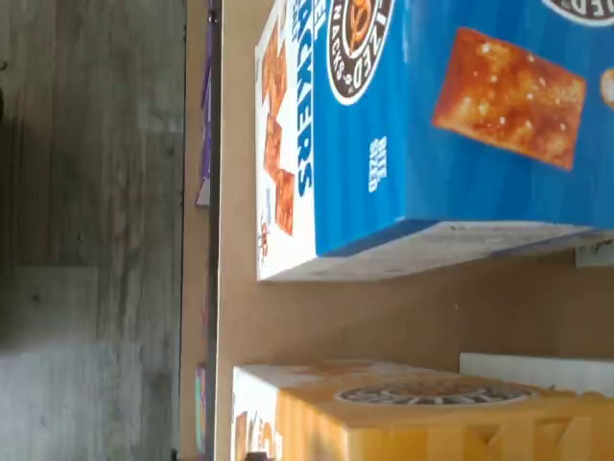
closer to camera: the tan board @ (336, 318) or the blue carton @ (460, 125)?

blue carton

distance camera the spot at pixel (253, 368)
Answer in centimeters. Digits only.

29.4

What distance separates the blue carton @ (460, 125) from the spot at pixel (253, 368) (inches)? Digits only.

7.8

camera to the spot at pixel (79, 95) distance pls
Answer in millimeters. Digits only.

1019

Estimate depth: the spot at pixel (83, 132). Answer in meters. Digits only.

1.012

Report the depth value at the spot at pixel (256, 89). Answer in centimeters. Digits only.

33.5

